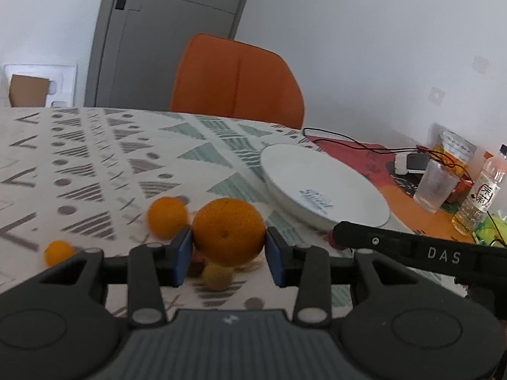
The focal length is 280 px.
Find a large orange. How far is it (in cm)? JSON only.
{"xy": [228, 228], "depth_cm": 13.4}
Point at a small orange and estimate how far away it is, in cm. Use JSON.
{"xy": [167, 213], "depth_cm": 24.2}
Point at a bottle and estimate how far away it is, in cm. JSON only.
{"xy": [470, 215], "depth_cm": 45.9}
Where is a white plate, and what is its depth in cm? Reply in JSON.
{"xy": [316, 187], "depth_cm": 41.9}
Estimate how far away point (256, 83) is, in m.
0.890
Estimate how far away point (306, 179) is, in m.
0.426
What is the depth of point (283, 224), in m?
0.319
